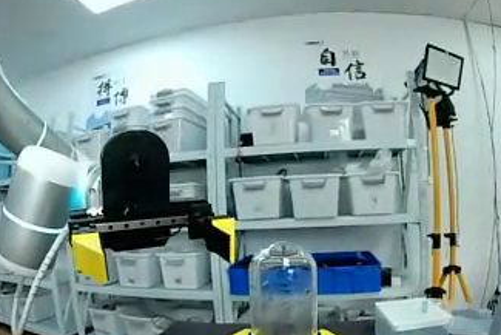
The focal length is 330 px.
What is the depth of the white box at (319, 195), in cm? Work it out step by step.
Real span ≈ 24.6 cm
Opposite edges: (291, 197), (337, 194)
Apparent span = sqrt((337 - 291)^2 + (197 - 194)^2) = 46 px
Depth = focal length * real span / apparent span = 330 * 24.6 / 46 = 176.5 cm
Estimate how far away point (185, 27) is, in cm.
239.6
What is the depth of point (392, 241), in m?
2.27
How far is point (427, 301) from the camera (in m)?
0.53
